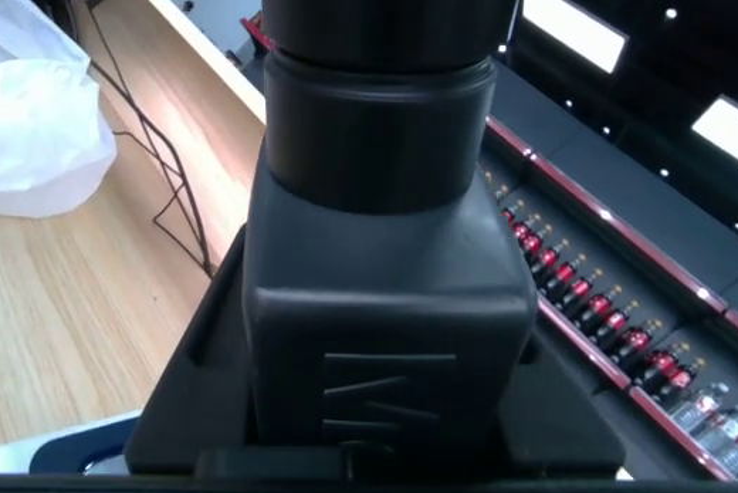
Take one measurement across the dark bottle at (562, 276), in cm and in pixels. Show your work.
Real span ≈ 20.3 cm
Opposite edges: (545, 296), (583, 254)
Span in the image = √((583 − 545)² + (296 − 254)²) = 57 px
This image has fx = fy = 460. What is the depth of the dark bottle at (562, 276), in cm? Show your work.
Depth = focal length × real span / span in the image = 460 × 20.3 / 57 = 163.8 cm
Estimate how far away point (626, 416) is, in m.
1.481
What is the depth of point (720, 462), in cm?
134.5
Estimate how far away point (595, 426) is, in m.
0.066
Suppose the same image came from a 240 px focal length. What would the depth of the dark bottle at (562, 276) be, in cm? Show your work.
Depth = focal length × real span / span in the image = 240 × 20.3 / 57 = 85.5 cm
